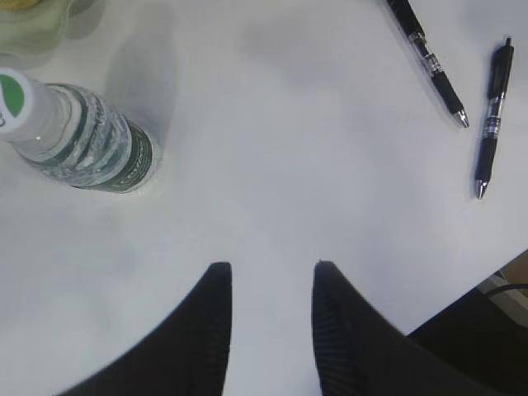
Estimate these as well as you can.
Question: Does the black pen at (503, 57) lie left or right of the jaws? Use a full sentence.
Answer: Relative to my fingers, the black pen at (503, 57) is on my right.

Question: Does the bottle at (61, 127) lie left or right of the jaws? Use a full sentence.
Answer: Relative to my fingers, the bottle at (61, 127) is on my left.

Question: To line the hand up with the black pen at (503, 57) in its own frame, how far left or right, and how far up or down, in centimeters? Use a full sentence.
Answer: It's 20.8 centimeters to the right and 4.7 centimeters up in the gripper's frame.

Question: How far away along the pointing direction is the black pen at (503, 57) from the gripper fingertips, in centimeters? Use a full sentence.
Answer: The black pen at (503, 57) lies ahead of the gripper tips, along the gripper axis, by 28.1 centimeters.

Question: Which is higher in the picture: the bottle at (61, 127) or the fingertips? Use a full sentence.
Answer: The bottle at (61, 127) is higher in the picture.

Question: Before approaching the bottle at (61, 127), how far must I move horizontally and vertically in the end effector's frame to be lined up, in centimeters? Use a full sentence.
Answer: Move the gripper 11.1 centimeters to the left and 2.3 centimeters up.

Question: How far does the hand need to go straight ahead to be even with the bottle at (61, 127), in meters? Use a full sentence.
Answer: The gripper's remaining advance to be level with the bottle at (61, 127) is 0.112 meters.

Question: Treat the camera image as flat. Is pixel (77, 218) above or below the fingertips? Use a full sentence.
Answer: Pixel (77, 218) appears above the fingertips in the camera image.

